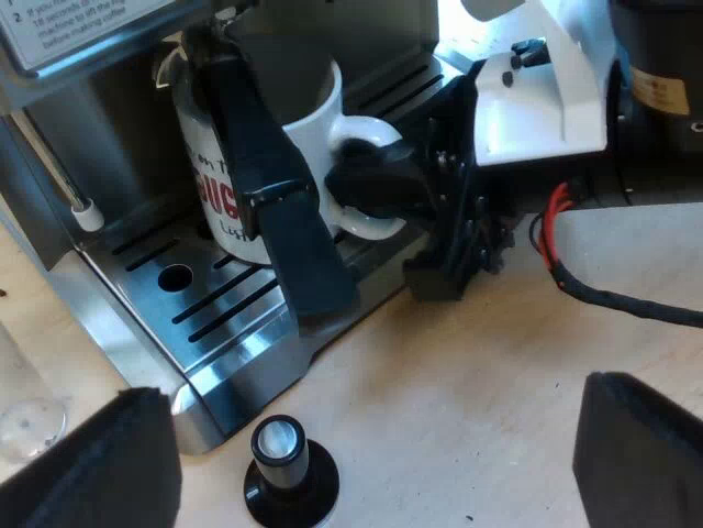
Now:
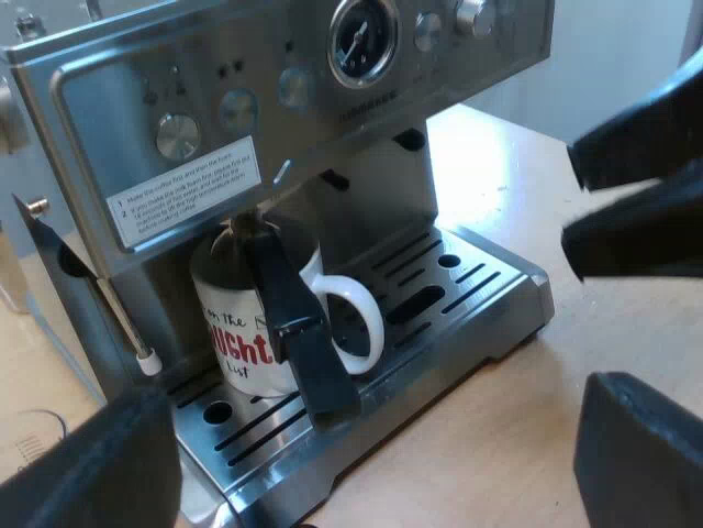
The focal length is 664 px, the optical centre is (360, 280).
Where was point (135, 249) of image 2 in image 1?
[39, 73]
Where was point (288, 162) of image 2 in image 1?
out of view
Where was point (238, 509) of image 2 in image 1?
[202, 392]
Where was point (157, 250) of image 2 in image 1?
[74, 75]
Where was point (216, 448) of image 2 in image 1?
[175, 320]
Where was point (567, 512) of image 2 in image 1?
[568, 394]
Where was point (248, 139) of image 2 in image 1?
out of view
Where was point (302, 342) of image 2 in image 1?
[280, 218]
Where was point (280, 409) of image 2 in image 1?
[254, 274]
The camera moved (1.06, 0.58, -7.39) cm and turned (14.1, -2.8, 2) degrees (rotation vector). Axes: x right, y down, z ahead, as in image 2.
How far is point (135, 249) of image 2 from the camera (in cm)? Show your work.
Match in image 1: (39, 73)
Lens distortion: small
Corrected for the turn = (39, 73) rotated by (-14.1, 2.8, -2) degrees = (87, 255)
Parallax in x = 87 − 135 = -48 px
Pixels from centre = 87 − 360 = -273 px
Depth = (focal length × move right − pixels from centre × move ahead) / parallax = (664 × 1.06 − (-273) × (-7.39)) / (-48) = (703.84 − 2017.47) / (-48) = -1313.63 / (-48) = 27.4 cm
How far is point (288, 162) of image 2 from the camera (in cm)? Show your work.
Match in image 1: out of view, so can't triangulate
Depth by eye ≈ 31.6 cm
